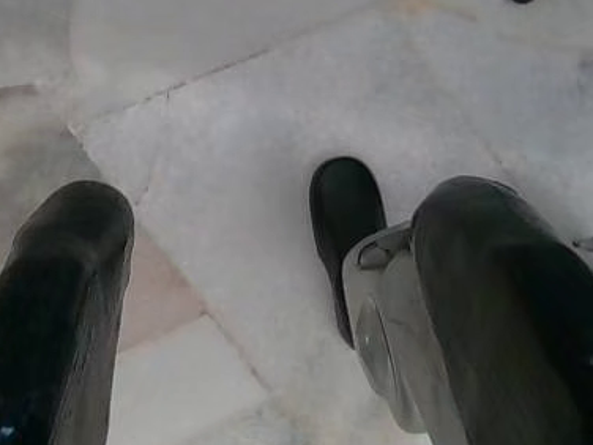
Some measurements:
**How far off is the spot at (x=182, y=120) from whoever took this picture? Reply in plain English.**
The spot at (x=182, y=120) appears at a camera distance of 24.4 in.

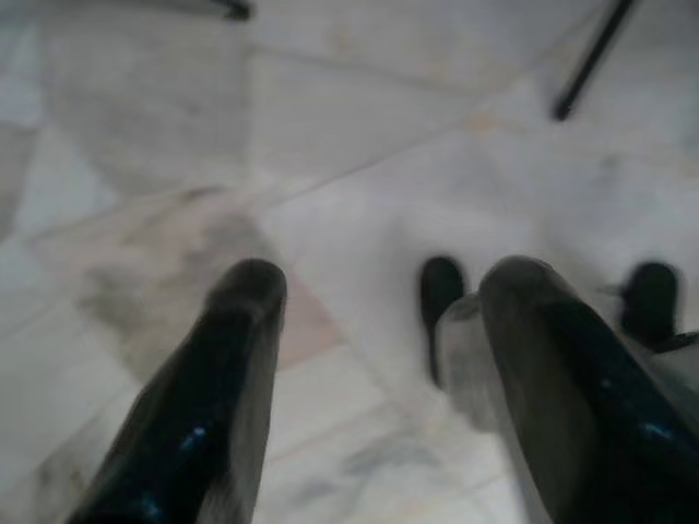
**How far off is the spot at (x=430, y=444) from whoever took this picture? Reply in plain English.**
The spot at (x=430, y=444) appears at a camera distance of 25.5 in.

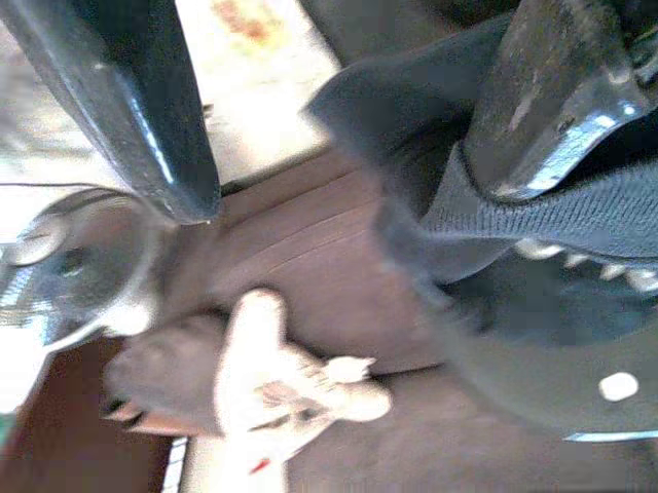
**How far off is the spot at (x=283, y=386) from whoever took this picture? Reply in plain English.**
The spot at (x=283, y=386) appears at a camera distance of 31.5 in.

